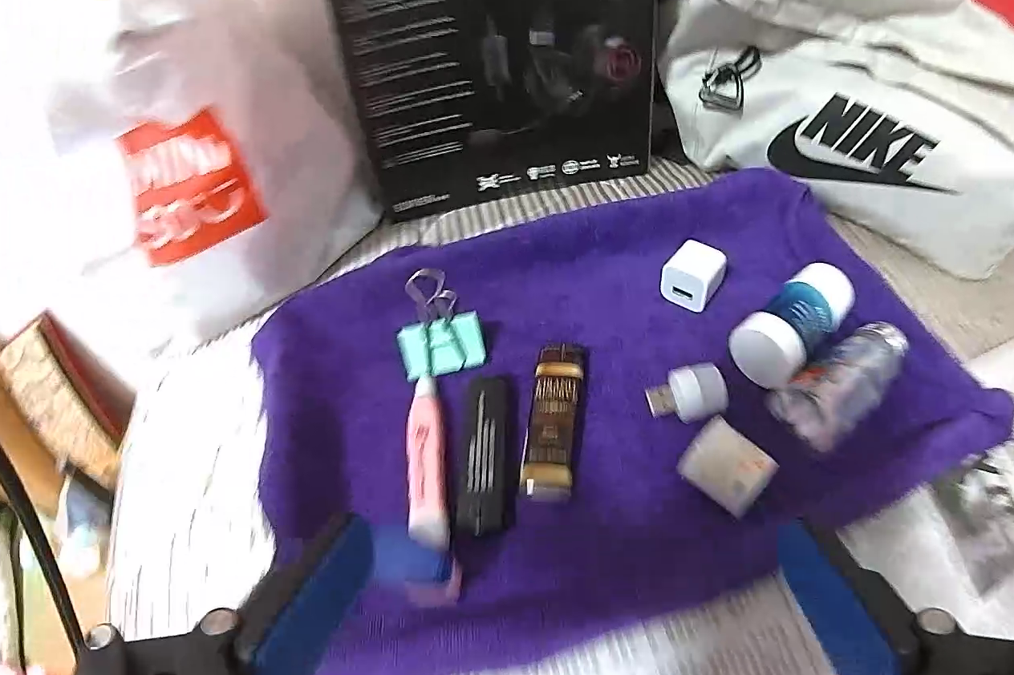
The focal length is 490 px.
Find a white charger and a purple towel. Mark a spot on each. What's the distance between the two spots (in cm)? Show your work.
White charger: pixel (694, 273), depth ≈ 25.5 cm
Purple towel: pixel (635, 548), depth ≈ 19.4 cm
Offset in the image plane ≈ 13.2 cm
Depth offset = 25.5 - 19.4 = 6.1 cm
Distance = sqrt(offset in the image plane^2 + depth offset^2) = sqrt(13.2^2 + 6.1^2) = 14.5 cm
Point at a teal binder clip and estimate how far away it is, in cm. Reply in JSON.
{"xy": [444, 342], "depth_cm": 24.8}
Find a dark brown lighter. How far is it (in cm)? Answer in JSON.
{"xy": [560, 367], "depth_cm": 23.8}
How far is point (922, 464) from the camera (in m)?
0.175
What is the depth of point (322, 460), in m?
0.214
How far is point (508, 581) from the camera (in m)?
0.188
